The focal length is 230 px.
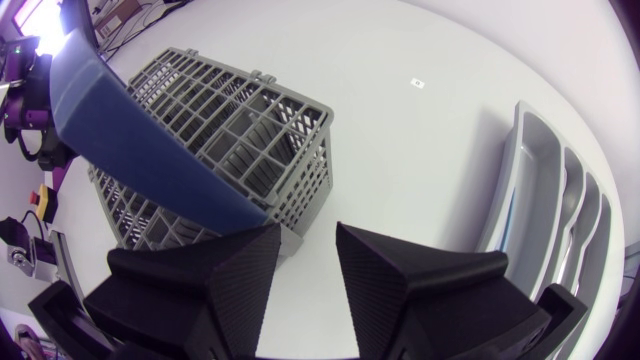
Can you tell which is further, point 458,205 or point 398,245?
point 458,205

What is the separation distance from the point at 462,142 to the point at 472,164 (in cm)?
3.0

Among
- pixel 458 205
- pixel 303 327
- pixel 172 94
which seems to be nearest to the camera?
pixel 172 94

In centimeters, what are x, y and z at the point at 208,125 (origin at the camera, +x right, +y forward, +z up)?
(-6.4, 13.0, 2.7)

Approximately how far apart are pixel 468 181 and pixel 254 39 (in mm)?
408

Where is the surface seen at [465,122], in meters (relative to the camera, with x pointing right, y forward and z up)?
(0.199, 0.240, 0.059)

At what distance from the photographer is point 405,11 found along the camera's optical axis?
362 millimetres

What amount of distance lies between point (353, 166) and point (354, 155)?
1.3 centimetres

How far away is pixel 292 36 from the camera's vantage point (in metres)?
0.350

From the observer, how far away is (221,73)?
5.90 inches

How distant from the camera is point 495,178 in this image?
20.5 centimetres

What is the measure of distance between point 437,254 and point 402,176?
0.177 m

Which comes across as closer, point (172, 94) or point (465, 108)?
point (172, 94)

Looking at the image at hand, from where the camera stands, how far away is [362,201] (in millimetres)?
219

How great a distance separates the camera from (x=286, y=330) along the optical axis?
0.175m

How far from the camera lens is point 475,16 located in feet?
0.996

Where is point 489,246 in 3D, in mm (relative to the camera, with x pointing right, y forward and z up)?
(146, 135, -64)

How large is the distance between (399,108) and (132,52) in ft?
2.566

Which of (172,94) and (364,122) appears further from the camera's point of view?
(364,122)

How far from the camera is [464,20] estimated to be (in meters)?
0.331

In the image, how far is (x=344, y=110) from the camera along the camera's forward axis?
267 millimetres

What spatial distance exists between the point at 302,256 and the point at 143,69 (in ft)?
0.843

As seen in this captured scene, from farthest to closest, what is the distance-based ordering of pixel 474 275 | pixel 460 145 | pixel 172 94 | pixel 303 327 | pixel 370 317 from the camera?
pixel 460 145 > pixel 303 327 > pixel 172 94 > pixel 370 317 > pixel 474 275
